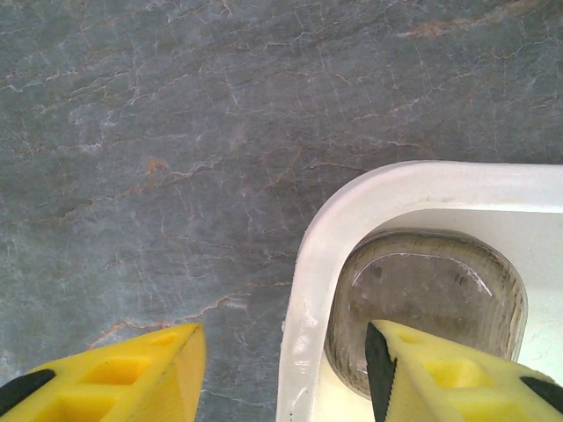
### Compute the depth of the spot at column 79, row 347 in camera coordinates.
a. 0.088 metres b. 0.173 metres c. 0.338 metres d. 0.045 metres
c

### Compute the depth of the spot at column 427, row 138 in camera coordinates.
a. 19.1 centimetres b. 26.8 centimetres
b

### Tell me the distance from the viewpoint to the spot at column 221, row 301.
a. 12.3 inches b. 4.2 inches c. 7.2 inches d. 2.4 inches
a

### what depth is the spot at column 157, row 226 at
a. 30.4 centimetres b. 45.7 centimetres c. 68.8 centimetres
a

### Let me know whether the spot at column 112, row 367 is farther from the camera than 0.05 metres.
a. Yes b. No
a

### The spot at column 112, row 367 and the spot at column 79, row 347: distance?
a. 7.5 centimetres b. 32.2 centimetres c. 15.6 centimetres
b

